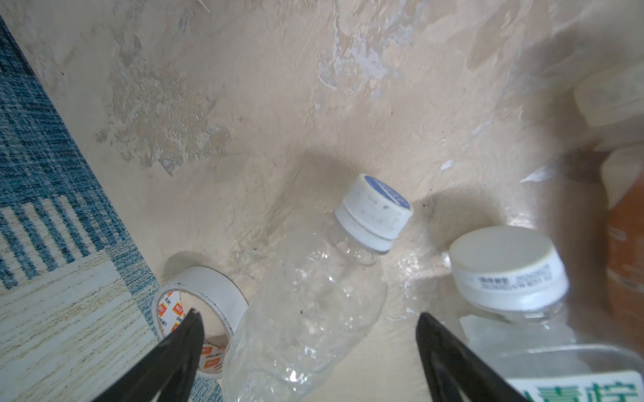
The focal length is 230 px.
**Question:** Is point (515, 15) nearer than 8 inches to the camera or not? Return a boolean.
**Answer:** true

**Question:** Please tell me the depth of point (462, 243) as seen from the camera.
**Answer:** Maybe 4.6 inches.

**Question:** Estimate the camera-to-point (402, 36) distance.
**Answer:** I'd say 4.5 inches.

